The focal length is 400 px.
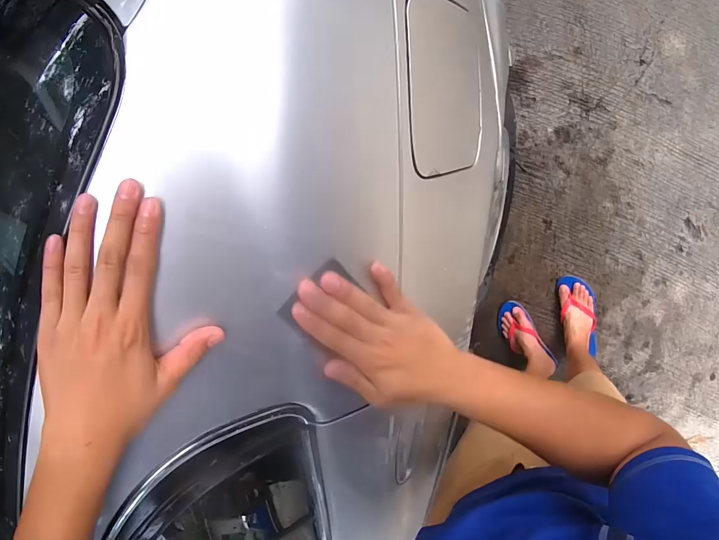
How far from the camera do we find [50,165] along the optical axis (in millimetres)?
231

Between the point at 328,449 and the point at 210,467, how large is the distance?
15.2 centimetres

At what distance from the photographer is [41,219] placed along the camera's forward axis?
231 millimetres

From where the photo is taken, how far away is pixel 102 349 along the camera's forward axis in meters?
0.224

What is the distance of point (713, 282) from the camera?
2.732ft

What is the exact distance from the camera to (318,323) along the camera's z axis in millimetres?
341

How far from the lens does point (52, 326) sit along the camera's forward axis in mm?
214

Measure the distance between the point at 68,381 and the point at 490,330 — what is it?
126.1 centimetres

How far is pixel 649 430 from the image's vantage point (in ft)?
0.904

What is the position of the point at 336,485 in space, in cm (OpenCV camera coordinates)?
(-2.9, 28.6, 48.3)

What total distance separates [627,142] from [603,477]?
92.7 centimetres

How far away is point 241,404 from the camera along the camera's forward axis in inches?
13.57

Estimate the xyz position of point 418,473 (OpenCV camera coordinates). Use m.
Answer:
(0.135, 0.444, 0.802)

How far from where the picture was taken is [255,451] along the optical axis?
0.384 m

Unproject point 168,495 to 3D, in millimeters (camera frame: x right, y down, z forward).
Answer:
(-186, 215, 315)
